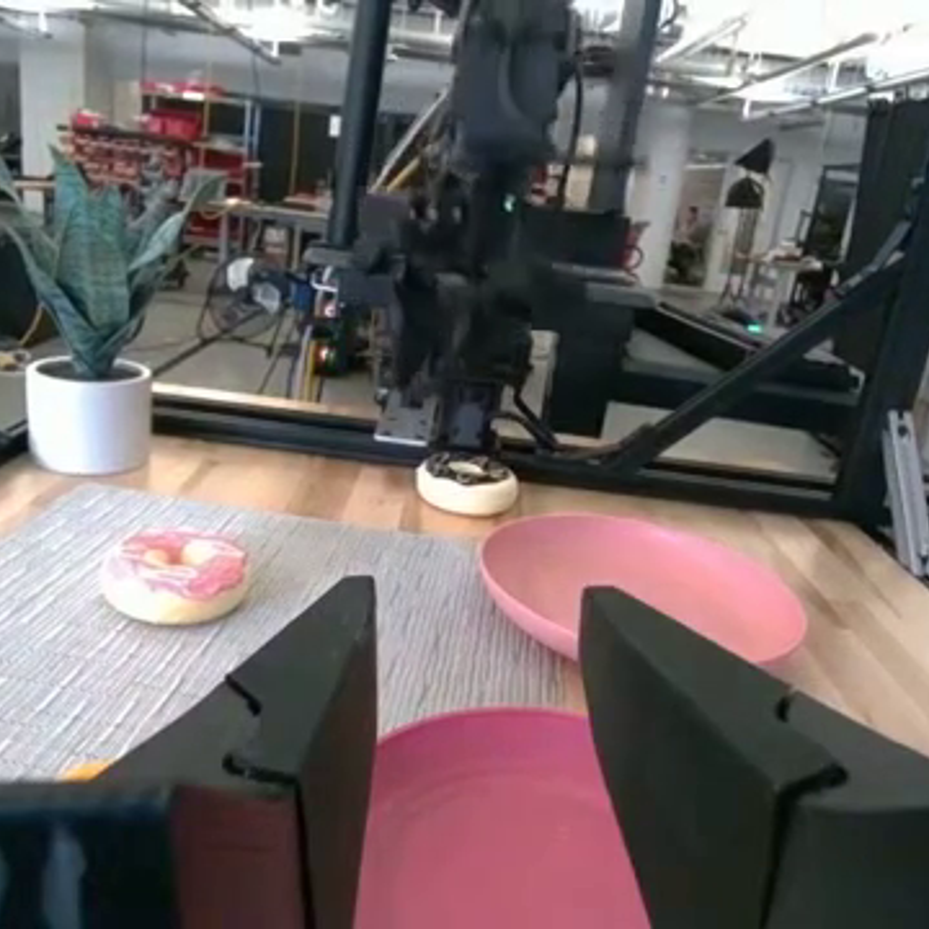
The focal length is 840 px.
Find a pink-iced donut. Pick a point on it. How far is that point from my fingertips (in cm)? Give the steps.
Where the fingertips would meet: at (492, 619), depth ≈ 11.0 cm
Pink-iced donut: at (176, 574), depth ≈ 48.6 cm
Forward = object depth - fingertip depth = 48.6 - 11.0 = 37.6 cm
Right of the fingertips ≈ -14.9 cm
Down from the fingertips ≈ 4.0 cm
Straight-line distance = sqrt(forward^2 + right^2 + down^2) = sqrt(37.6^2 + (-14.9)^2 + 4.0^2) = 40.6 cm
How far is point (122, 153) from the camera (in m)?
4.156
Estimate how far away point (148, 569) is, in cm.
48.7
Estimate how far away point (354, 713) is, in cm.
8.1
